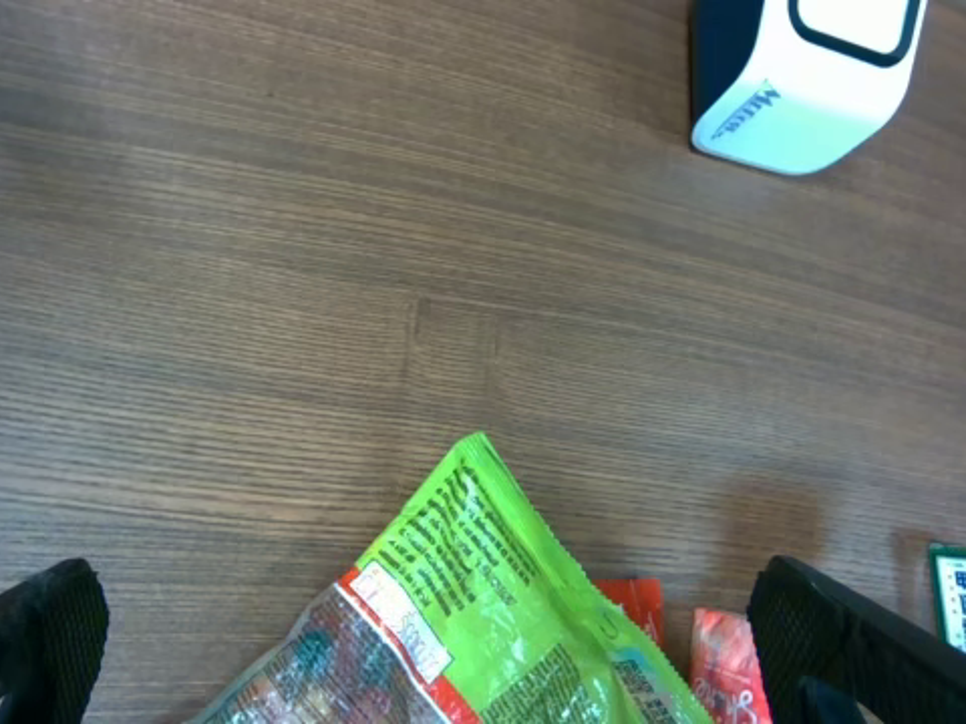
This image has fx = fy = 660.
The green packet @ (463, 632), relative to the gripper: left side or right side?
I'm going with right.
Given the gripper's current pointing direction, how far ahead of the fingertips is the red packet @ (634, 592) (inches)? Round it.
5 in from the fingertips.
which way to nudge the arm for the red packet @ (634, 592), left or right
Right!
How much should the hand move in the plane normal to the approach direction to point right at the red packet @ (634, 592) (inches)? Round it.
It's 3 in right and 5 in down in the gripper's frame.
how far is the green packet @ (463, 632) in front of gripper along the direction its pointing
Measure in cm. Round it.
Roughly 9 cm ahead of the tips.
